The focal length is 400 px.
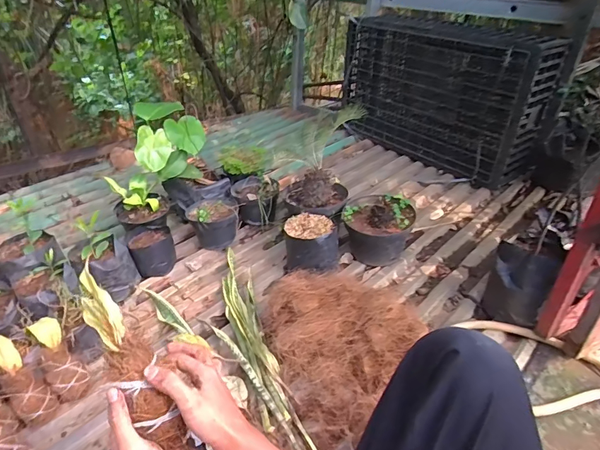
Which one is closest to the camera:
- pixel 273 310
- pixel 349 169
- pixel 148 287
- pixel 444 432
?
pixel 444 432

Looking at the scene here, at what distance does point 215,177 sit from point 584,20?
4.213ft

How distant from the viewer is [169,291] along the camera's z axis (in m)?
1.137

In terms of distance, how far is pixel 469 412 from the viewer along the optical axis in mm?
370

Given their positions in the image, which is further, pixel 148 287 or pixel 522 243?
pixel 148 287

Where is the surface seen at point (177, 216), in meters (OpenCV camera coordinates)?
(-0.441, -0.031, 1.424)

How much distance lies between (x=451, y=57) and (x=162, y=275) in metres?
1.286

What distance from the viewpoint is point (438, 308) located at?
3.512 ft

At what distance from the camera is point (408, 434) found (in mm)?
399

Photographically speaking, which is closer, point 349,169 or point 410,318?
point 410,318

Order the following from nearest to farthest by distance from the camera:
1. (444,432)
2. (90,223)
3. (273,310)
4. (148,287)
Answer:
(444,432) < (273,310) < (148,287) < (90,223)

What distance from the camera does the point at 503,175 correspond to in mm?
1477

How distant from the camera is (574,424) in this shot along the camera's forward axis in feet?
2.658

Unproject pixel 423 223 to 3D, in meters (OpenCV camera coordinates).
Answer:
(0.442, -0.005, 1.438)

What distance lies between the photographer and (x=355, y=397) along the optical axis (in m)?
0.826

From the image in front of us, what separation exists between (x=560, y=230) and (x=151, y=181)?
1.212 m

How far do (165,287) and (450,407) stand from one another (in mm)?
933

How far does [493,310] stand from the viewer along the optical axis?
38.73 inches

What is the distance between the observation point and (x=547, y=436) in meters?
0.787

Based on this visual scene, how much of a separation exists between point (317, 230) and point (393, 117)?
903 millimetres

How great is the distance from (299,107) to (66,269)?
1.767 metres

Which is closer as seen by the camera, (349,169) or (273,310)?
(273,310)

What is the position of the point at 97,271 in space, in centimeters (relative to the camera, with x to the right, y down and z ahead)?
(-53.1, 12.2, 103.3)
